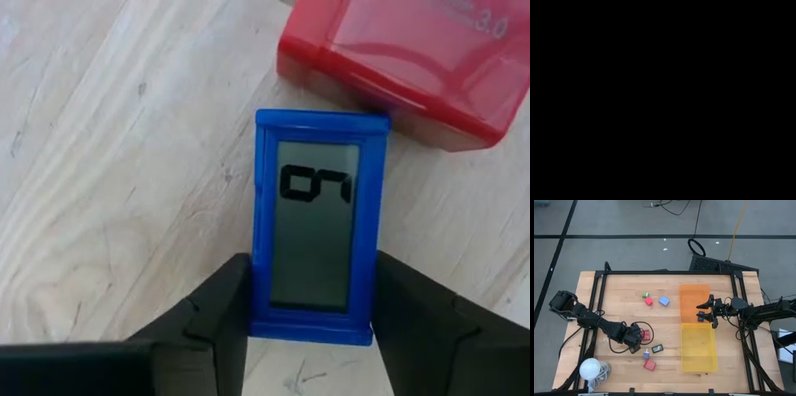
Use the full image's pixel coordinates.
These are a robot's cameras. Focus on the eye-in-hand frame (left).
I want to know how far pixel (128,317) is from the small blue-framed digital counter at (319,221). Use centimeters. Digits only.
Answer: 8.3
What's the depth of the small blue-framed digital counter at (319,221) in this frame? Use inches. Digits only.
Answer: 3.7
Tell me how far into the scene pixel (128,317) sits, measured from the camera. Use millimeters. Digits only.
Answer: 131
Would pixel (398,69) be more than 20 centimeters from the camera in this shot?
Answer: No.
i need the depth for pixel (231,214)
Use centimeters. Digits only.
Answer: 12.4
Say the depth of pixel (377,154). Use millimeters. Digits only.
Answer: 91
